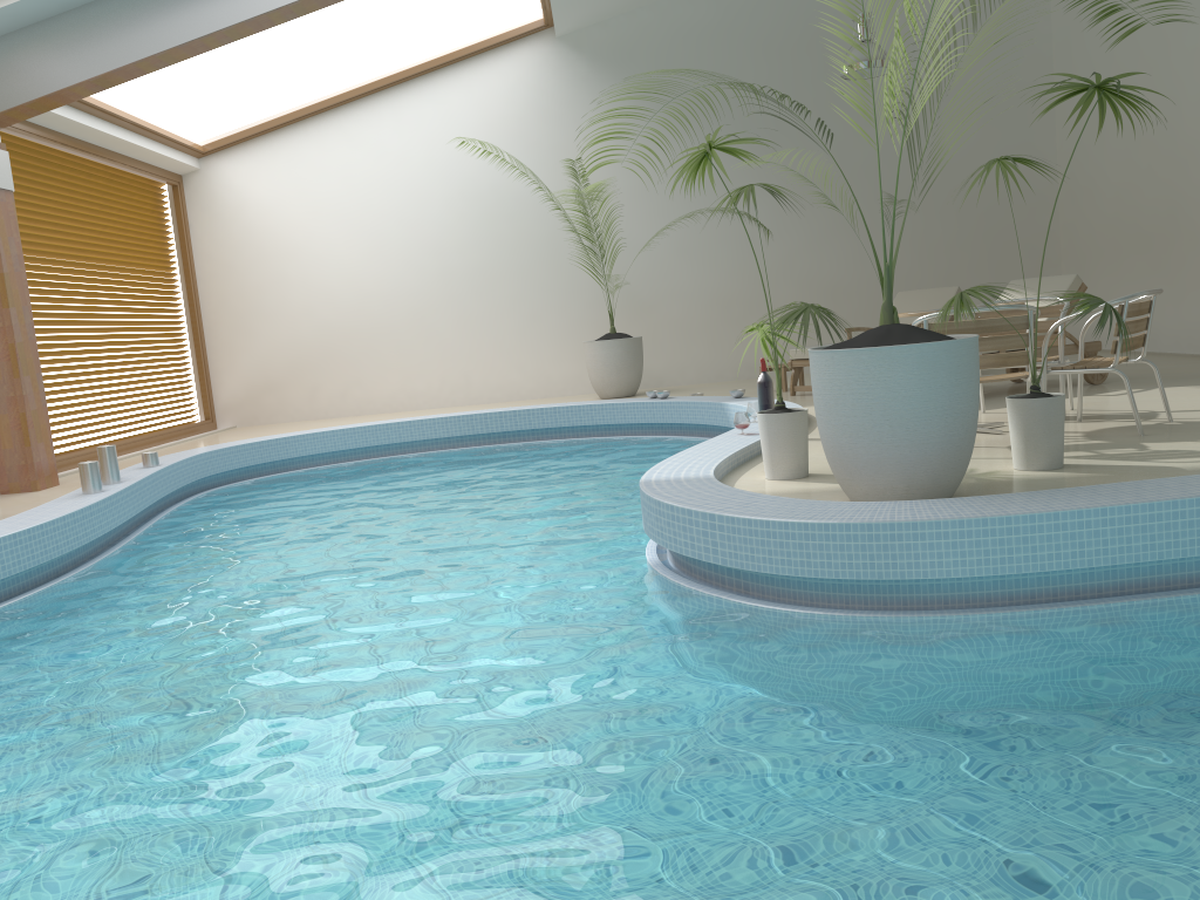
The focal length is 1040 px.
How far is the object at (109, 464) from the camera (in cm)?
690.4
